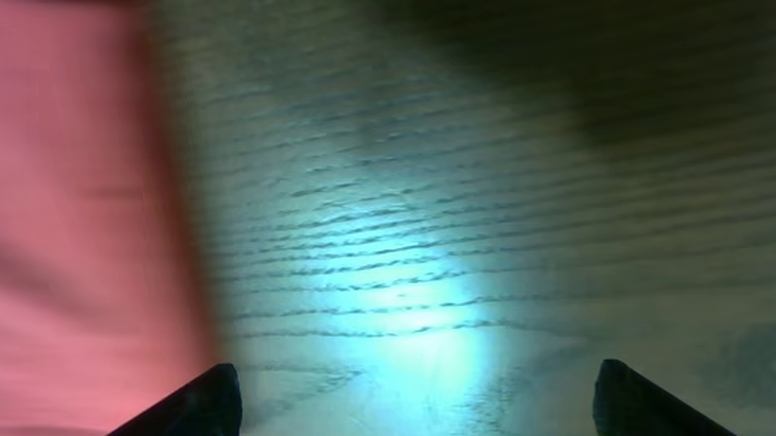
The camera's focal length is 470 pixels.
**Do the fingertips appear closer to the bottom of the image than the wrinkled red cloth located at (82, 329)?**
Yes.

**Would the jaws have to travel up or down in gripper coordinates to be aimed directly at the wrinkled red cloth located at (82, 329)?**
Down.

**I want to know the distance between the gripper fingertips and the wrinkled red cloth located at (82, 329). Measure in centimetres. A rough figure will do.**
Approximately 15 cm.

